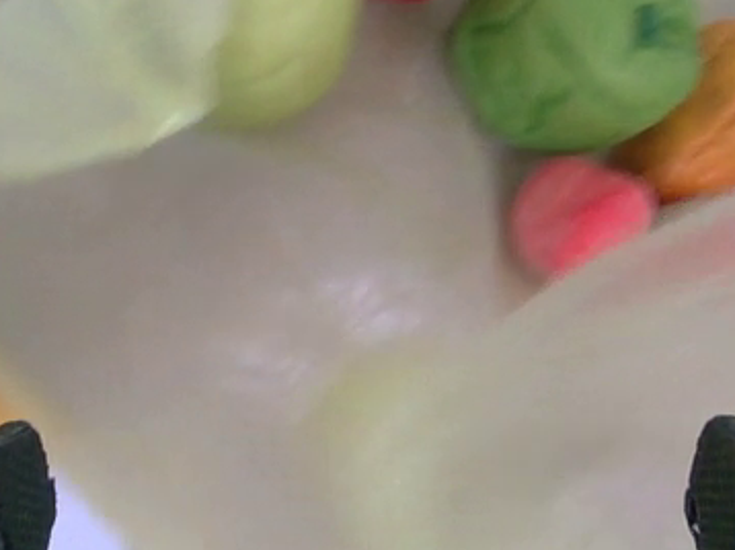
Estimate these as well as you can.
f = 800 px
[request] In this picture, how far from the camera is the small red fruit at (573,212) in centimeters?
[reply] 24.2 centimetres.
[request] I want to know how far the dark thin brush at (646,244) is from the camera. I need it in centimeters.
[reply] Not in frame.
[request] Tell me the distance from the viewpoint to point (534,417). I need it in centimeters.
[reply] 25.8 centimetres.
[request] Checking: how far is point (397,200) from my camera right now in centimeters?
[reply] 24.9 centimetres.
